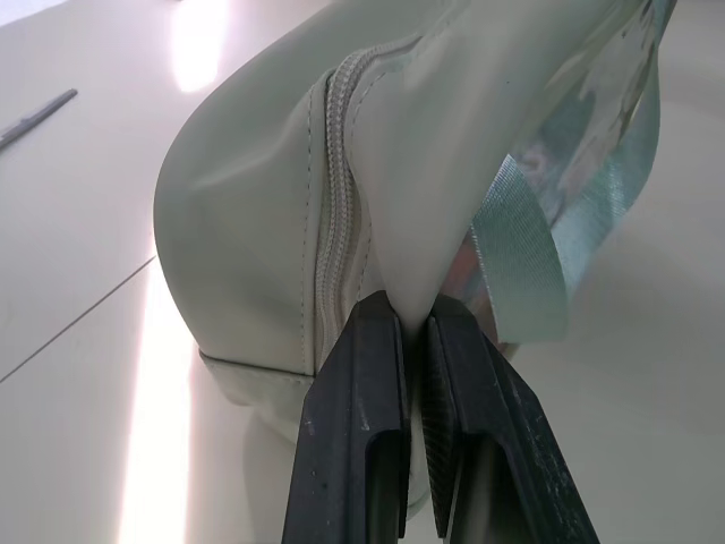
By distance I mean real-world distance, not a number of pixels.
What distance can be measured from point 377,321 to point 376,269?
0.062 ft

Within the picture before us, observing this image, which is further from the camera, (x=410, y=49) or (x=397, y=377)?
(x=410, y=49)

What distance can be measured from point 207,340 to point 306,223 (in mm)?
60

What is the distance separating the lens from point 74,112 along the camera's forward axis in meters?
0.37

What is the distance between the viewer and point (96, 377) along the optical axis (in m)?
0.22

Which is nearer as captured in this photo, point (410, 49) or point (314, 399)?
point (314, 399)

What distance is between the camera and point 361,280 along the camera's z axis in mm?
103

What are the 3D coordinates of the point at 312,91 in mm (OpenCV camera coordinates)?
(-10, -37, 92)

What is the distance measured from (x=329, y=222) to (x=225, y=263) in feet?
0.11

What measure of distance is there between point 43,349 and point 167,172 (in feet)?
0.59

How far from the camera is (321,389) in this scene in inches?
2.68

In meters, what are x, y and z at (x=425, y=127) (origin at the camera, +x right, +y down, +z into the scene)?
(0.012, -0.027, 0.082)

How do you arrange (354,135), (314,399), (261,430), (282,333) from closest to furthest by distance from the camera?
(314,399), (354,135), (282,333), (261,430)

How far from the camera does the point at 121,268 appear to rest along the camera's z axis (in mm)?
267

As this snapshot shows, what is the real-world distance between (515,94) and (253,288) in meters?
0.08

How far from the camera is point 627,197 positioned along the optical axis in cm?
21.4

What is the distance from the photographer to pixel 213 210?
0.364 ft

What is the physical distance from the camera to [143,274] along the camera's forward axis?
0.865 ft

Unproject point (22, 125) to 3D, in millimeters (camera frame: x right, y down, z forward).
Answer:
(-275, -119, 358)

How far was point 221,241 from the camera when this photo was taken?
11.5cm

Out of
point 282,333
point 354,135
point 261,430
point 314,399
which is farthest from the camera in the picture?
point 261,430

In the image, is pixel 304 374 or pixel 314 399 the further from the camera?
pixel 304 374
